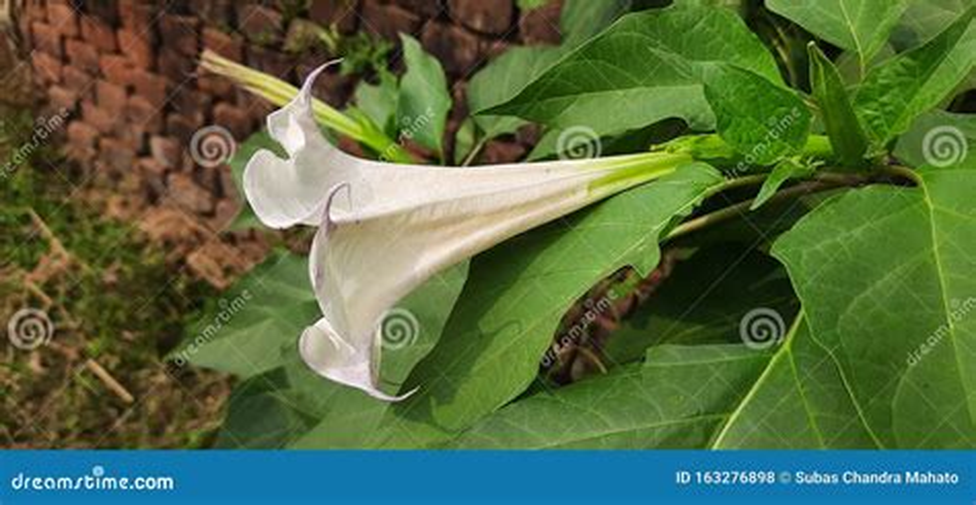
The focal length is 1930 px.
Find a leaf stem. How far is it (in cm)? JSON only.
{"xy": [744, 209], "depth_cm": 71.8}
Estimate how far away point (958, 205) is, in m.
0.62
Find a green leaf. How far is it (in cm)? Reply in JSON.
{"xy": [540, 295], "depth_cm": 66.3}
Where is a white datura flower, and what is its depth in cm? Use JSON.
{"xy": [404, 225], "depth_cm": 65.4}
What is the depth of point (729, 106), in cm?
63.5
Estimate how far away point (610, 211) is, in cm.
66.3
